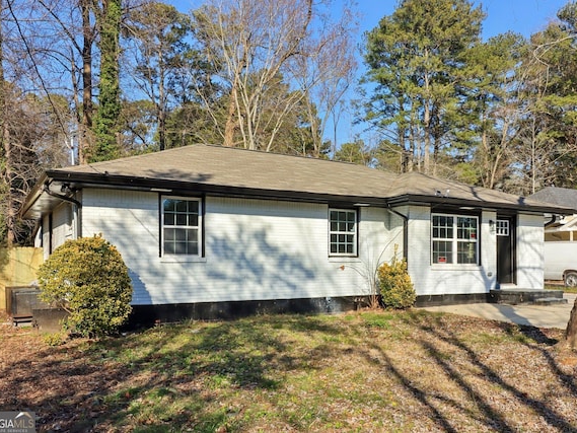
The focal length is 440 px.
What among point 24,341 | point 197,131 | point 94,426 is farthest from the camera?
point 197,131

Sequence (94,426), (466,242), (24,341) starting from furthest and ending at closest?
(466,242) → (24,341) → (94,426)

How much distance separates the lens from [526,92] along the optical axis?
98.4 ft

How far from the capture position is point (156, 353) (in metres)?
6.63

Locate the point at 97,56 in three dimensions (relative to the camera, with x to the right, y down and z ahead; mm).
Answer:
(-7991, -6718, 18670)

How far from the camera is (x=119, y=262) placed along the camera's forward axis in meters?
7.78

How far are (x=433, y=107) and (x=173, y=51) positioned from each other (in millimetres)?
17588

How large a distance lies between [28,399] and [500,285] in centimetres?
1192

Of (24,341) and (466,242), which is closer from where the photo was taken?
(24,341)

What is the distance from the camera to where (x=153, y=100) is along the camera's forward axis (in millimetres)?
28383

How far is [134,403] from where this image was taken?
462 cm

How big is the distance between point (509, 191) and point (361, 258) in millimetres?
27257

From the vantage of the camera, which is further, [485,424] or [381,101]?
[381,101]

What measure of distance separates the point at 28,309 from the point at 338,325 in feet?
20.5

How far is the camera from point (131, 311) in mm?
7835

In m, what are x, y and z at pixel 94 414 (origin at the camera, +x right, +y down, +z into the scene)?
(-1.90, 1.94, 4.38)

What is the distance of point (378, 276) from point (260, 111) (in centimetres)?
1796

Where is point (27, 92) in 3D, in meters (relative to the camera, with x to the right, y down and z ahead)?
(-7.64, -3.63, 13.09)

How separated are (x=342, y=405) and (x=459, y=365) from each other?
2295 millimetres

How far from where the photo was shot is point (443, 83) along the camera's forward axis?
30.1 meters

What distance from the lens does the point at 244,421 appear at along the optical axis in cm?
417

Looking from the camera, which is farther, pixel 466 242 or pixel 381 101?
pixel 381 101

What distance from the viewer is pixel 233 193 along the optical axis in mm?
9441
